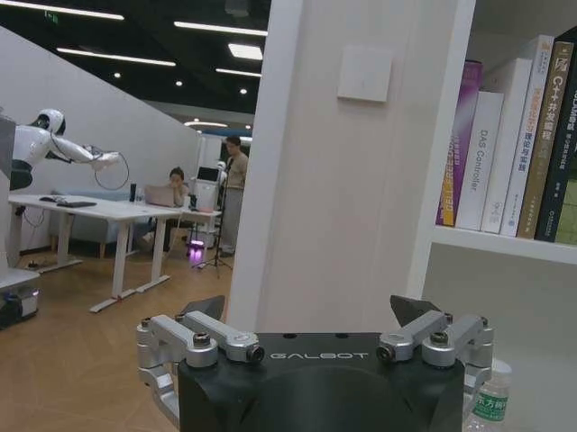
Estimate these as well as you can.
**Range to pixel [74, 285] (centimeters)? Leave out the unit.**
302.2

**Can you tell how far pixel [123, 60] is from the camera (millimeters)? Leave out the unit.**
6233

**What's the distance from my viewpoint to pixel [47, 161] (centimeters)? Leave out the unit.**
362.9

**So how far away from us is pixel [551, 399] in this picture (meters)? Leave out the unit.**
0.619

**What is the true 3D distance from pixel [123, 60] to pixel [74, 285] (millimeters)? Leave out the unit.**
4798

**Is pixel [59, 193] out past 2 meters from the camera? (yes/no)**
Yes.

